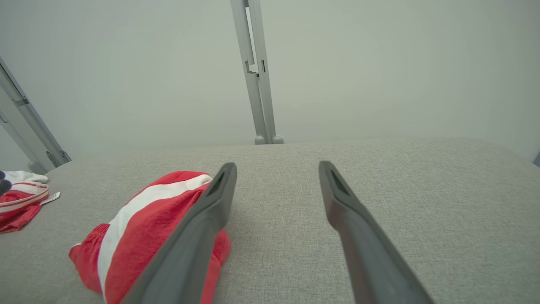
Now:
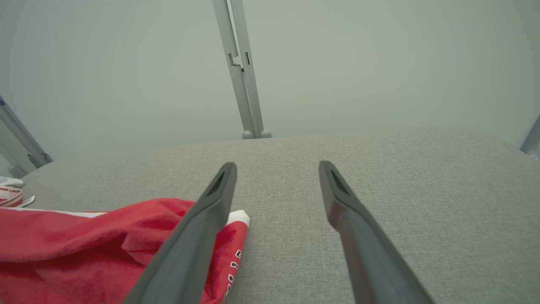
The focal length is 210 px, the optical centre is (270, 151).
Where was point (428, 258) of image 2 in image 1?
[443, 265]
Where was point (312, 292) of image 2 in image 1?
[332, 293]
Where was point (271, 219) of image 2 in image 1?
[290, 223]
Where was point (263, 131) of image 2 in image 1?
[275, 137]
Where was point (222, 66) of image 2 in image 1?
[238, 72]
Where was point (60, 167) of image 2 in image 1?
[82, 165]
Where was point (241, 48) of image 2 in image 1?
[257, 56]
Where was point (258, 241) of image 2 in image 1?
[278, 243]
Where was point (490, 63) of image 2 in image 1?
[503, 76]
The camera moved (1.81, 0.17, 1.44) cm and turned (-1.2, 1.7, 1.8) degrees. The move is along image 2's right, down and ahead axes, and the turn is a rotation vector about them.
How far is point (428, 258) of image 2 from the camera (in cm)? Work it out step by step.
In image 1: (443, 265)
Lens distortion: small
With the camera's turn undone = (443, 265) rotated by (1.2, -1.7, -1.8) degrees = (434, 252)
Shift in x = 434 - 428 = 6 px, too small to triangulate
Depth by eye ≈ 19.1 cm
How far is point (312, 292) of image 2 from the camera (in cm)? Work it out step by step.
In image 1: (332, 293)
Lens distortion: small
With the camera's turn undone = (332, 293) rotated by (1.2, -1.7, -1.8) degrees = (329, 284)
Shift in x = 329 - 312 = 17 px
Pixels from centre = 329 - 270 = 59 px
Depth = (focal length * move right - pixels from centre * move ahead) / shift = (210 * 1.81 - 59 * 1.44) / 17 = (380.1 - 84.96) / 17 = 295.14 / 17 = 17.4 cm
